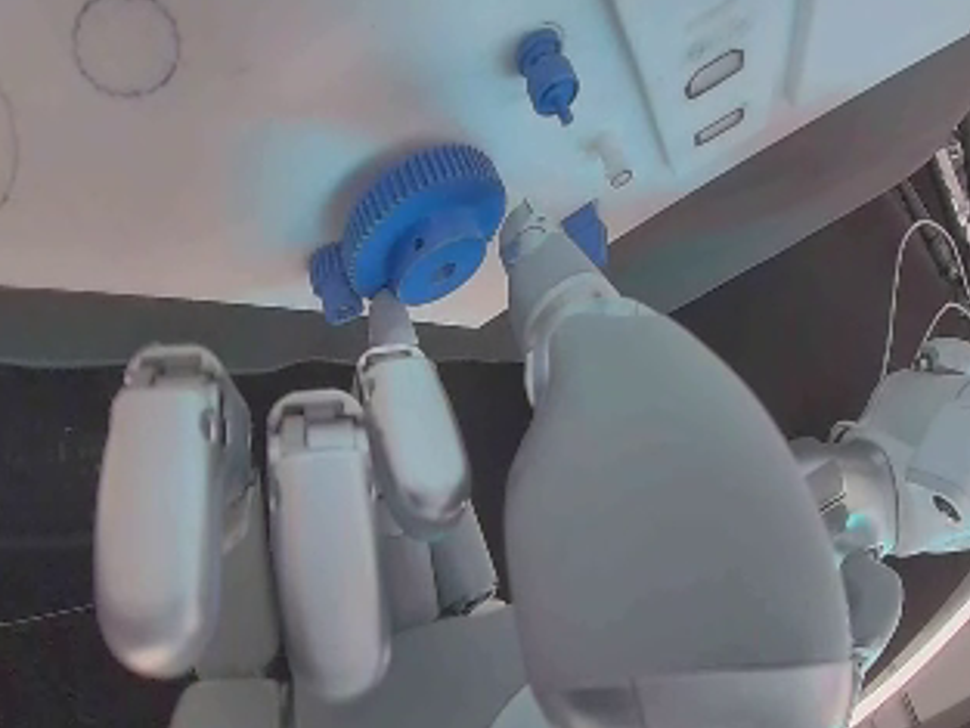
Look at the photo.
The real-world width of the blue toothed wheel at (423,227) is close to 0.057 m.
